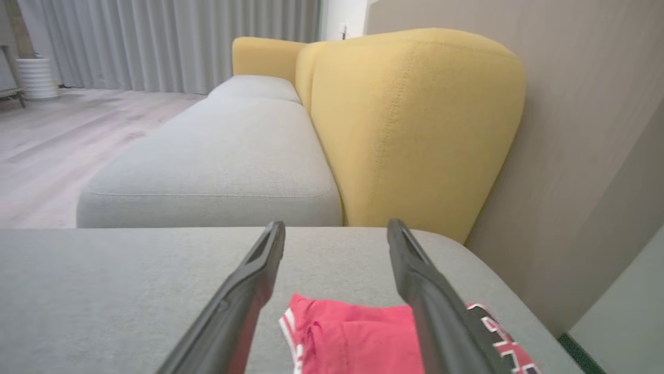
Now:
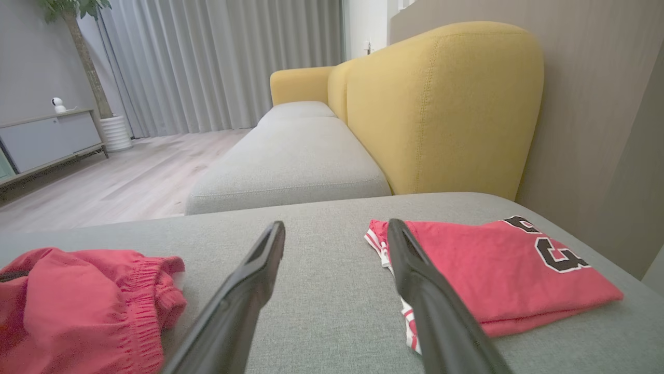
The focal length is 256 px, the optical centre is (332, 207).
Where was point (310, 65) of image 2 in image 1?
[281, 36]
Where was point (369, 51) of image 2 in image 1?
[344, 35]
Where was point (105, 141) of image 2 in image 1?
[22, 86]
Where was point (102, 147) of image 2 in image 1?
[18, 94]
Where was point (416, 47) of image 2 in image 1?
[390, 48]
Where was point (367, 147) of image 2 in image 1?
[324, 148]
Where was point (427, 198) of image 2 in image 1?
[377, 241]
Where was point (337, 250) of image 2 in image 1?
hidden
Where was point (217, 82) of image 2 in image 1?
[171, 36]
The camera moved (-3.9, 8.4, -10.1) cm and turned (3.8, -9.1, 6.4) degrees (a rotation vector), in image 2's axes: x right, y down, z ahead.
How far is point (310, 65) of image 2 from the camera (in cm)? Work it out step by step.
In image 1: (281, 36)
Lens distortion: small
Corrected for the turn = (281, 36) rotated by (-3.8, 9.1, -6.4) degrees = (307, 67)
Parallax in x = 307 - 310 = -3 px, too small to triangulate
Depth by eye ~ 338.7 cm
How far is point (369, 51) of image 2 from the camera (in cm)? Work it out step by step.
In image 1: (344, 35)
Lens distortion: small
Corrected for the turn = (344, 35) rotated by (-3.8, 9.1, -6.4) degrees = (366, 54)
Parallax in x = 366 - 369 = -3 px, too small to triangulate
Depth by eye ~ 211.2 cm
